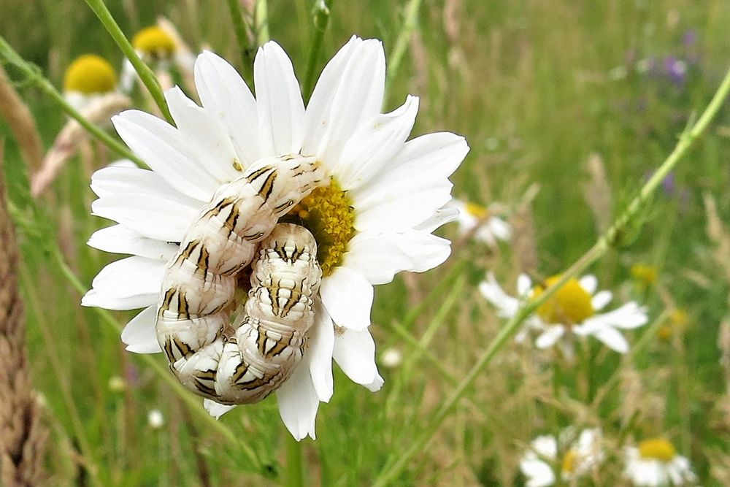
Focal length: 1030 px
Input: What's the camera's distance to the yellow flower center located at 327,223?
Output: roughly 4.3 in
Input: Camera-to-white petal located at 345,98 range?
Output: roughly 4.1 in
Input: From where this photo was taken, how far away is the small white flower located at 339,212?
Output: roughly 4.3 in
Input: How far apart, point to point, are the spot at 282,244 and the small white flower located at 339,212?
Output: roughly 0.3 in
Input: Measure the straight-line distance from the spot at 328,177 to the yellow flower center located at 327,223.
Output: roughly 0.2 in
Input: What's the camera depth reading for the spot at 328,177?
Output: roughly 4.3 in
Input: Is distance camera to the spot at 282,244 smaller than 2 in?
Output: no
